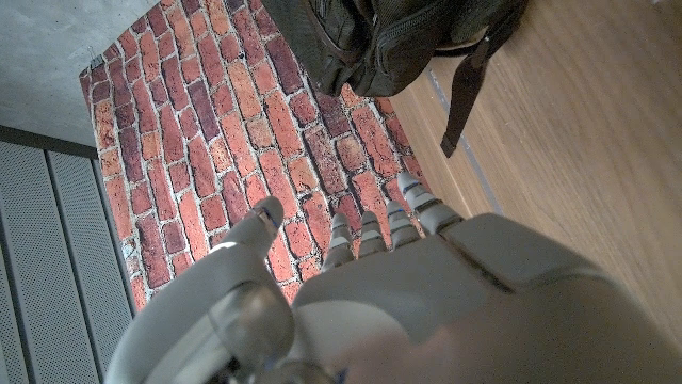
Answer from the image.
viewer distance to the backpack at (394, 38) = 0.177 m
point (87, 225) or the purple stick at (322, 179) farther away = not visible
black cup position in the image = not visible
